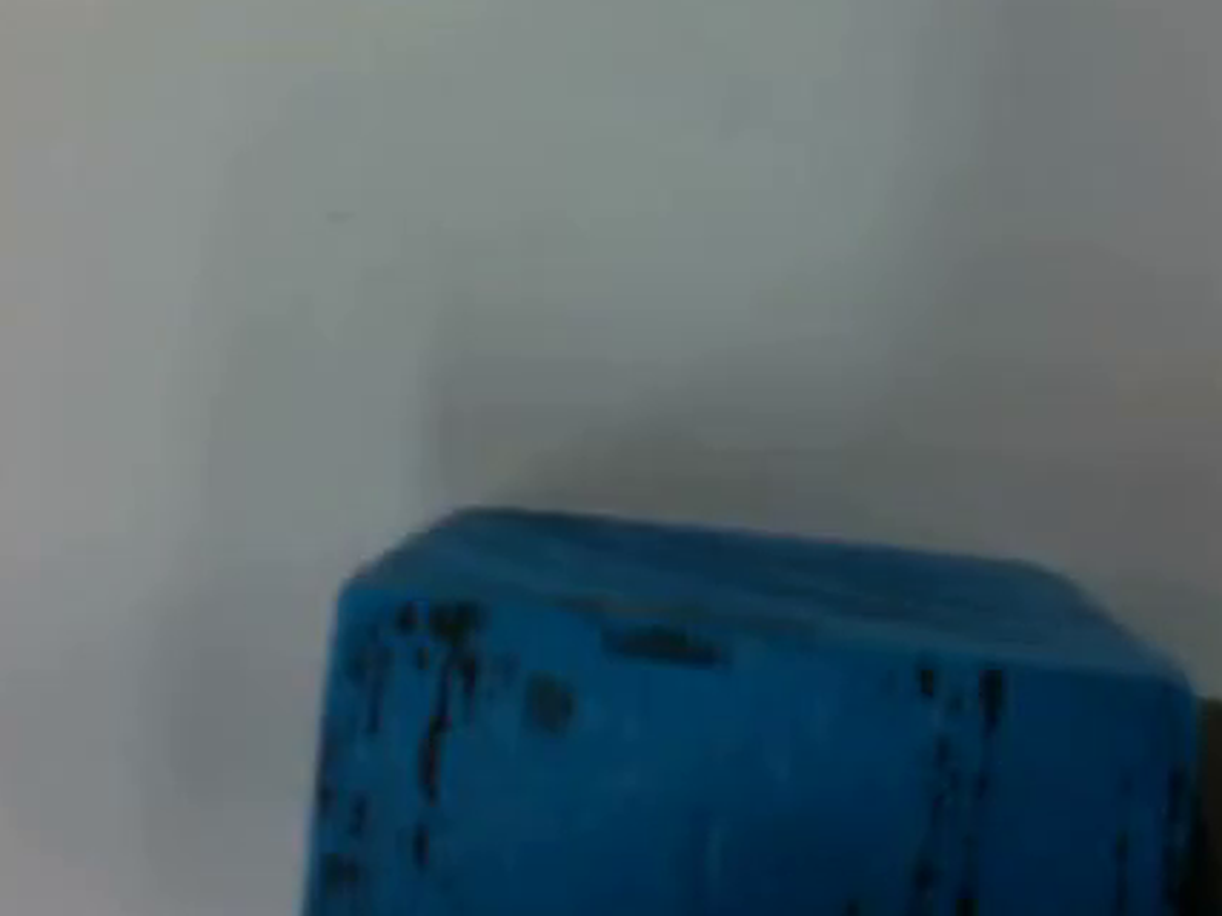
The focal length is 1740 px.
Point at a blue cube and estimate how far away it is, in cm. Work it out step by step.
Pixel: (633, 754)
Endpoints: (321, 749), (1194, 749)
Span in pixels = 1194 - 321 = 873 px
Real span ≈ 5.0 cm
Depth = focal length * real span / span in pixels = 1740 * 5.0 / 873 = 10.0 cm
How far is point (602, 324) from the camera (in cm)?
15.6
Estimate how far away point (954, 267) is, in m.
0.153
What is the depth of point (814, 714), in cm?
10.0
